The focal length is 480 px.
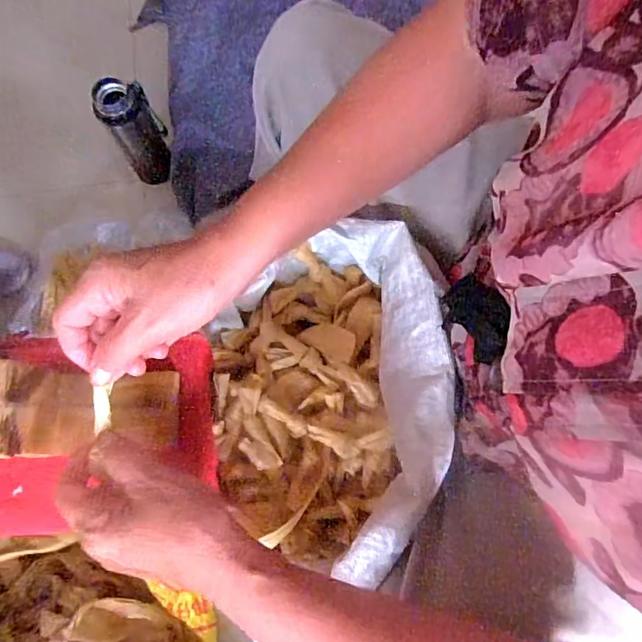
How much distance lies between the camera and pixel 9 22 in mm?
941

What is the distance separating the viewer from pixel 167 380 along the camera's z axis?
1.212ft

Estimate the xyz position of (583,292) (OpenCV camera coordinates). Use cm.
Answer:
(12.2, -1.3, 22.4)

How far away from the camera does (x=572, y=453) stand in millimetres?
230

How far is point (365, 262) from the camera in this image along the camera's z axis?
1.474ft

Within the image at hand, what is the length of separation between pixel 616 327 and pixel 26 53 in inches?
47.21

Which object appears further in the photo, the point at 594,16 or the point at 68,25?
the point at 68,25

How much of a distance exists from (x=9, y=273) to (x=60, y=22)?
55.1 cm

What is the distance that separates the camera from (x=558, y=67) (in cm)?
24.3

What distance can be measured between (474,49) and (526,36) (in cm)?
3.5

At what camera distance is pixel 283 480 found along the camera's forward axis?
471mm

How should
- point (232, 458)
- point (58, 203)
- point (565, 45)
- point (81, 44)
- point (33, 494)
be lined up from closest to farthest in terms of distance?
1. point (565, 45)
2. point (33, 494)
3. point (232, 458)
4. point (58, 203)
5. point (81, 44)

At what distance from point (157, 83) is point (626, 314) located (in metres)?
1.172

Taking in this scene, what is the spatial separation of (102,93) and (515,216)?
68.3cm

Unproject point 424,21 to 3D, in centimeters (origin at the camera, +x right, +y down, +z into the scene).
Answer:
(6.2, -17.9, 28.9)

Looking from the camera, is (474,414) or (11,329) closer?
(474,414)

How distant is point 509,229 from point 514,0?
11.4cm

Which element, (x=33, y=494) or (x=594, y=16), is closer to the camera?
(x=594, y=16)

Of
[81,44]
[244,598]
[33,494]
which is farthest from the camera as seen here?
[81,44]

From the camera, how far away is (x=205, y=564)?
0.878 ft

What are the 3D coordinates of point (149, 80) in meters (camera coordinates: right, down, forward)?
(-0.393, -0.551, 1.105)

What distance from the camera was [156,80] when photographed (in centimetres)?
110.8

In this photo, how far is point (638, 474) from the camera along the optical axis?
0.203m
